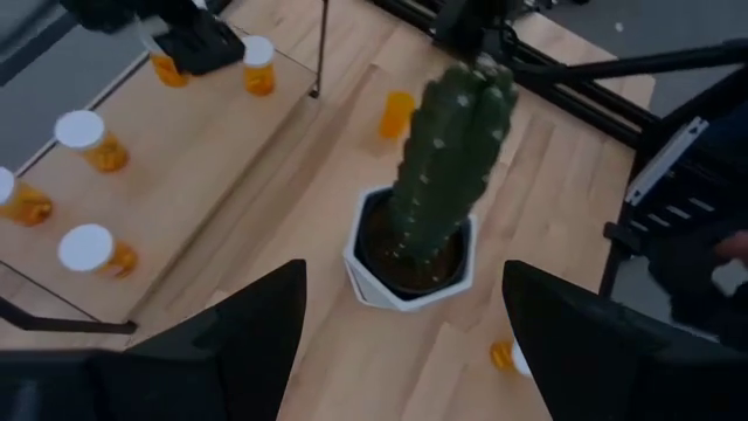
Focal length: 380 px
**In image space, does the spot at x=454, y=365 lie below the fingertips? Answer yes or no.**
Yes.

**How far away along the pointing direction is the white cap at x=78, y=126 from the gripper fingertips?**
I'd say 29.8 cm.

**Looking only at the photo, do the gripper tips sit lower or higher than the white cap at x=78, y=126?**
In the photo, the gripper tips appear lower than the white cap at x=78, y=126.

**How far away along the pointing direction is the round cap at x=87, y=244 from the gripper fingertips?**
I'd say 22.3 cm.

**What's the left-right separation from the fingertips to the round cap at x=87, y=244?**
It's 28.3 cm left.

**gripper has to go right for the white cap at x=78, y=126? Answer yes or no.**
No

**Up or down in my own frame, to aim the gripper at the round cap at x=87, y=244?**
Shift down.

